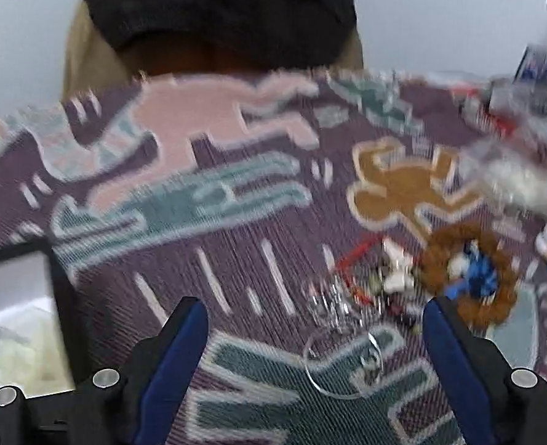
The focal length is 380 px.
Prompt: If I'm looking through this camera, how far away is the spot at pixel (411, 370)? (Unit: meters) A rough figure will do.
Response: 0.23 meters

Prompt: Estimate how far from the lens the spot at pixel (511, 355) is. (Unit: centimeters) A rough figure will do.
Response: 23 centimeters

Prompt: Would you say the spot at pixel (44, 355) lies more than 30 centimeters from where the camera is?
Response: No

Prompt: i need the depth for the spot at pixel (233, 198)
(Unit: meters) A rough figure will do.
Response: 0.31 meters

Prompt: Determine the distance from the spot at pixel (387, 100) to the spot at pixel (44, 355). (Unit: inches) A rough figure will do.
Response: 18 inches

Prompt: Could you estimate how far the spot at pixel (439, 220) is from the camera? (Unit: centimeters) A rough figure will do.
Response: 32 centimeters

